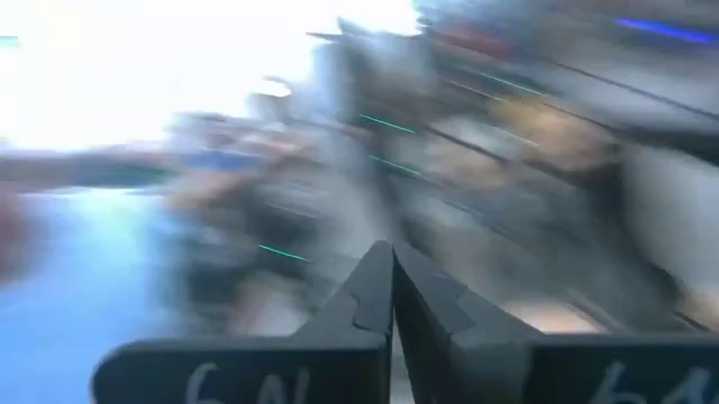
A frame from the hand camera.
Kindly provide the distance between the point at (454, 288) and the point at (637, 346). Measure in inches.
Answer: Estimated: 1.7 inches.
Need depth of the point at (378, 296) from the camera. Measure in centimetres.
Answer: 7.2 centimetres or so.
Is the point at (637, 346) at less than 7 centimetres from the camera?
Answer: yes
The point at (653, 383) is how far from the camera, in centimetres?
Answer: Around 3.6 centimetres.
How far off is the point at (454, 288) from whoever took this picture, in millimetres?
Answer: Estimated at 77 millimetres.
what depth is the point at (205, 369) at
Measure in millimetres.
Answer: The point at (205, 369) sits about 35 millimetres away.
